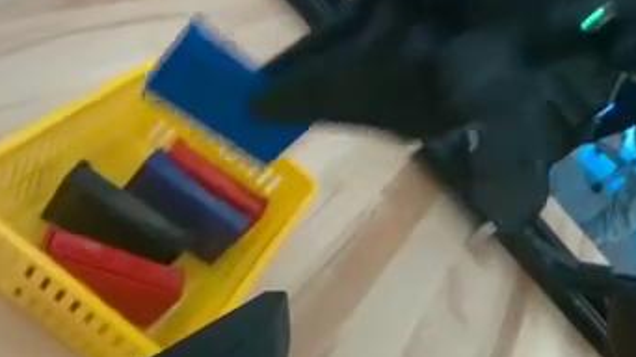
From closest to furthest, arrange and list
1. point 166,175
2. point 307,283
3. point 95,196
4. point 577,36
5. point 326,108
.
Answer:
point 577,36 < point 326,108 < point 95,196 < point 166,175 < point 307,283

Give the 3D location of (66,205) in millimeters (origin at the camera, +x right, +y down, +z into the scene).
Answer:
(-115, 13, 297)

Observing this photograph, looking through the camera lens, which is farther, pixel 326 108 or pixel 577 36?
pixel 326 108

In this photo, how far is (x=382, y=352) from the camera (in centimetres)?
39.5

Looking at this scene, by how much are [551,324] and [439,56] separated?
1.485 feet

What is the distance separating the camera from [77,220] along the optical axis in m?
0.299

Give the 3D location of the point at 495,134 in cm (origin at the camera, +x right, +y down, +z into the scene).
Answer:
(5.0, -1.2, 16.6)

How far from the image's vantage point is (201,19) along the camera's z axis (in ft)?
1.618

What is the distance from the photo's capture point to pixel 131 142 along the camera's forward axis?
369mm

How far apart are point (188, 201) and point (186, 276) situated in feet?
0.137

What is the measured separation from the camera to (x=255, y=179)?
36.7 centimetres

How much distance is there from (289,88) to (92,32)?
223mm

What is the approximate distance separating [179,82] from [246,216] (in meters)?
0.108

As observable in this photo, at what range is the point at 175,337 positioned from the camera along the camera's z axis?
310 millimetres

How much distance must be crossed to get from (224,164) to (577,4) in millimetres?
223

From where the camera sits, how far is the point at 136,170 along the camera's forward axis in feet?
1.181

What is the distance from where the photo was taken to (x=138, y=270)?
0.281 meters

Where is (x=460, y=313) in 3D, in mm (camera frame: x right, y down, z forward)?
(115, 109, 473)

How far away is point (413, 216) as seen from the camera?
0.514 m

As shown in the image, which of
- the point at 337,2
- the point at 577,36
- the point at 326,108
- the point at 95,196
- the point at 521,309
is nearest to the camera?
the point at 577,36

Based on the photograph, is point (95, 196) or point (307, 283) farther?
point (307, 283)

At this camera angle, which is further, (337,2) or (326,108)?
(337,2)

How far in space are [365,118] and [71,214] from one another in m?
0.151
